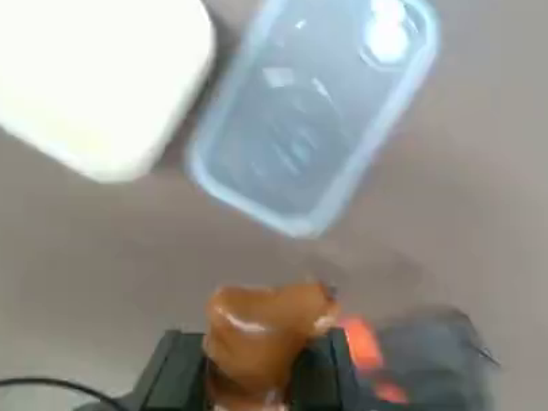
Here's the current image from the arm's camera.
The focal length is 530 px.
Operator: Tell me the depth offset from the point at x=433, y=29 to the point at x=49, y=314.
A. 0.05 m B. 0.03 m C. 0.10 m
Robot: C
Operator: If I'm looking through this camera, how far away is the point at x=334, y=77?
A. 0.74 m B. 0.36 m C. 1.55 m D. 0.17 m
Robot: B
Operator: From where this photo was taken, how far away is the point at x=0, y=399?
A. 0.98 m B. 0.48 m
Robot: B
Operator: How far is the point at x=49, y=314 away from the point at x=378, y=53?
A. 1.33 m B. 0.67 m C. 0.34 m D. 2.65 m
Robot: C
